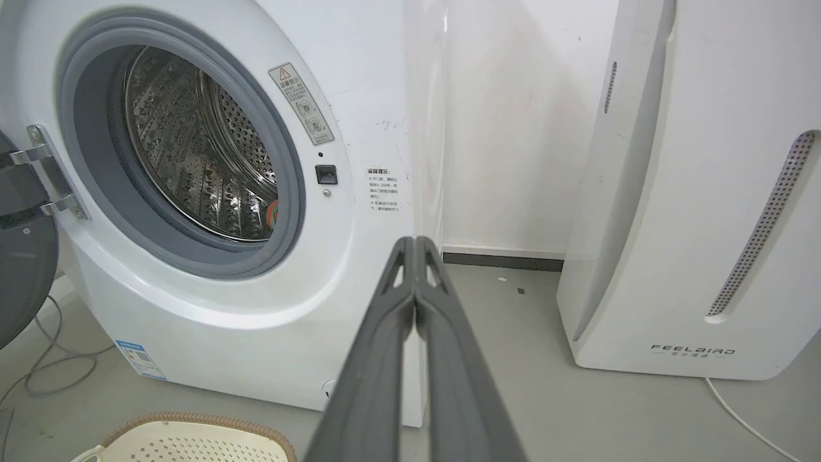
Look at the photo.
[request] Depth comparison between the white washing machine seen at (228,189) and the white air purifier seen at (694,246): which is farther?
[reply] My answer is the white washing machine.
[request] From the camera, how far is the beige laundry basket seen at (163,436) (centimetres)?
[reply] The beige laundry basket seen at (163,436) sits about 46.3 cm away.
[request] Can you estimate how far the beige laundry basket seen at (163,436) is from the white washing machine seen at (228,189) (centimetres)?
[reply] I'd say 47.9 cm.
